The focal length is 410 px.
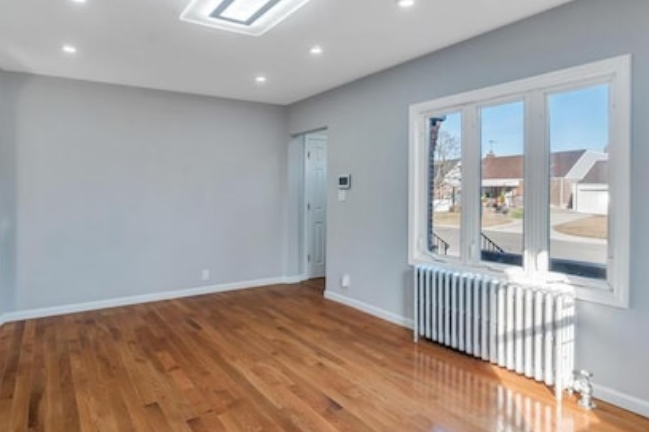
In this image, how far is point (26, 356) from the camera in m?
3.38

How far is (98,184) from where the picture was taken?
4.64 meters

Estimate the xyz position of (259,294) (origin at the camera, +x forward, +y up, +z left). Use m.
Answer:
(5.52, -1.03, 0.90)

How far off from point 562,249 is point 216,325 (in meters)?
3.19

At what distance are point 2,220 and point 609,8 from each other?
5619 millimetres

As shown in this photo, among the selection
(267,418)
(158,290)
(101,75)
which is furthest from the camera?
(158,290)

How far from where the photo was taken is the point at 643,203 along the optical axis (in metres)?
2.62

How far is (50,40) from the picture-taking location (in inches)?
127

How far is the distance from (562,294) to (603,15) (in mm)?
1879

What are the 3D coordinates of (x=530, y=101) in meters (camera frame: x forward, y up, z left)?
(3.18, 0.89, -1.57)

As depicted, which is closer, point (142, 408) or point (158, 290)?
point (142, 408)

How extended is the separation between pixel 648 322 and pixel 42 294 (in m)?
5.39

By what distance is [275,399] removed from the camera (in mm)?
2814

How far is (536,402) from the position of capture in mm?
2880

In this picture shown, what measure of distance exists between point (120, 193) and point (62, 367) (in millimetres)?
2207

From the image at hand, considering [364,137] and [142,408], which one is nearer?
[142,408]

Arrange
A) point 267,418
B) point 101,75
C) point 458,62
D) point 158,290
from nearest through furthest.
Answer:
point 267,418 → point 458,62 → point 101,75 → point 158,290

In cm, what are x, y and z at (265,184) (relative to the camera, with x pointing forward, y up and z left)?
(591, 48, 89)

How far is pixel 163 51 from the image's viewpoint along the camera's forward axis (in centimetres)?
359

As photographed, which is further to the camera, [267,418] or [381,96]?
[381,96]

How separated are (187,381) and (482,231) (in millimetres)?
2671

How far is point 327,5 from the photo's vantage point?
2.75 meters

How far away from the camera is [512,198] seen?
11.1ft
